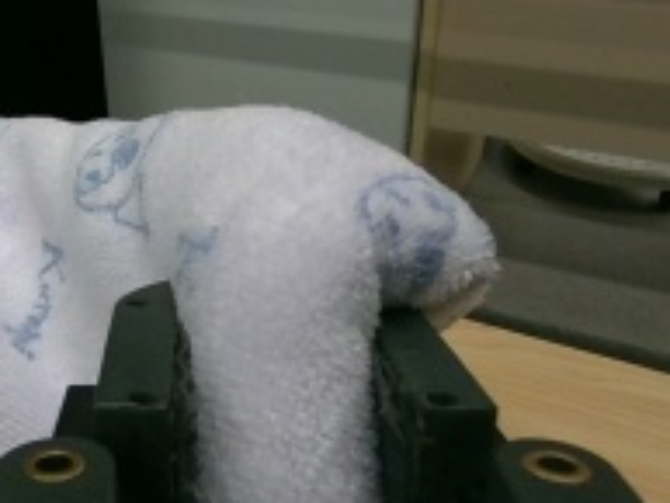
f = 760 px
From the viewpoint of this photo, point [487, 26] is 135.5 centimetres away.
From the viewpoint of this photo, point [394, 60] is 140.4 centimetres away.
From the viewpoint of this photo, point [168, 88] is 154.4 centimetres away.
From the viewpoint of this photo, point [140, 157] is 11.7 centimetres away.
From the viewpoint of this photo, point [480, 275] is 10.0 centimetres away.
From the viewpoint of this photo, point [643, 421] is 44.7 centimetres away.
